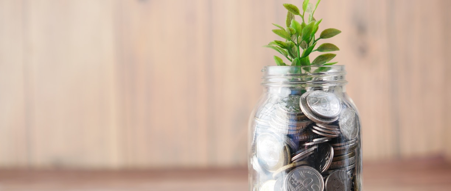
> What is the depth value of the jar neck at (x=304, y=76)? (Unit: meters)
0.382 meters
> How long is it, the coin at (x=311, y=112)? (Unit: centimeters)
2.5 centimeters
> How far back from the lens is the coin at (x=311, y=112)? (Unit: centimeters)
36.1 centimeters
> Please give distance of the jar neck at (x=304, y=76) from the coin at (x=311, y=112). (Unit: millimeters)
33 millimeters
